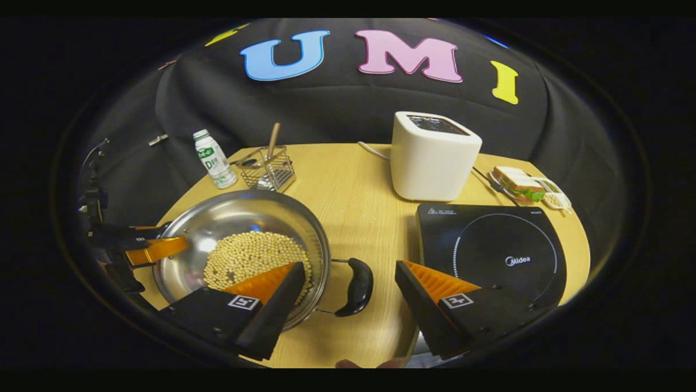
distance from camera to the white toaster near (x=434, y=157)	9 in
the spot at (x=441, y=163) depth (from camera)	9 in
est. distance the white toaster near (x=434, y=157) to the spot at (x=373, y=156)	10 in
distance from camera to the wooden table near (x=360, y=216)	11 in
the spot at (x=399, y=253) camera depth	9 in
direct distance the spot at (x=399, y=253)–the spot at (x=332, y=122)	22 in
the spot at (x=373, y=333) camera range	5 in
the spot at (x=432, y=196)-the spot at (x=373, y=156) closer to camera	the spot at (x=432, y=196)
